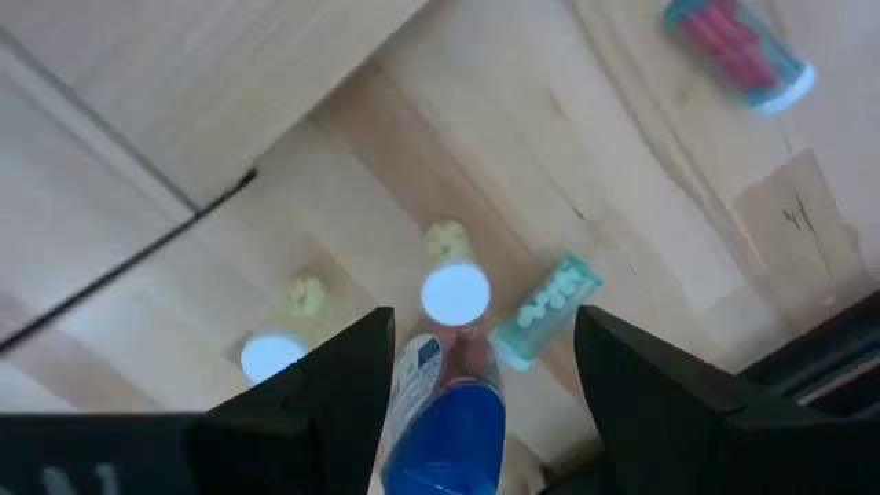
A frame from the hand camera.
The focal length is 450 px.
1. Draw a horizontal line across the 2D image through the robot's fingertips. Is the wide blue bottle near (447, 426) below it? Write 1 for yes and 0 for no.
1.
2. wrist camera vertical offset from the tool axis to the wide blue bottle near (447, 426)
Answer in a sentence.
I'd say 6.9 cm down.
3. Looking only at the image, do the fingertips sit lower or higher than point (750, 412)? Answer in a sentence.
The fingertips are higher in the image.
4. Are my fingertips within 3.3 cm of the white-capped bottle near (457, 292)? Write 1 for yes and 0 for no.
0
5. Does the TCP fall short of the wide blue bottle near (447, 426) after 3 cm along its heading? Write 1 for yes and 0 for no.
1
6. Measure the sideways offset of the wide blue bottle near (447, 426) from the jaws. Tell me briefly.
1.0 cm left.
